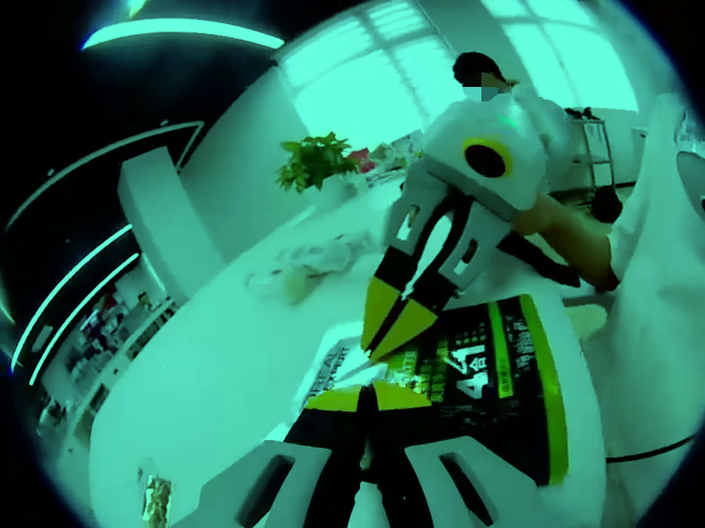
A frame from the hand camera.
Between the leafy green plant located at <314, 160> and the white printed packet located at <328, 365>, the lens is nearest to the white printed packet.
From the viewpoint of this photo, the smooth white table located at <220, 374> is 22 cm away.
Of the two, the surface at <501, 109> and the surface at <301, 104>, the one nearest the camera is the surface at <501, 109>.
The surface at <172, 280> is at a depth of 219 cm.
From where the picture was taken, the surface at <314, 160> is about 87 cm away.
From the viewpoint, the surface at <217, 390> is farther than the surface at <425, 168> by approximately 5 cm.
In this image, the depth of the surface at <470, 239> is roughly 14 cm.
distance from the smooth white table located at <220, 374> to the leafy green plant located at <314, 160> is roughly 89 cm
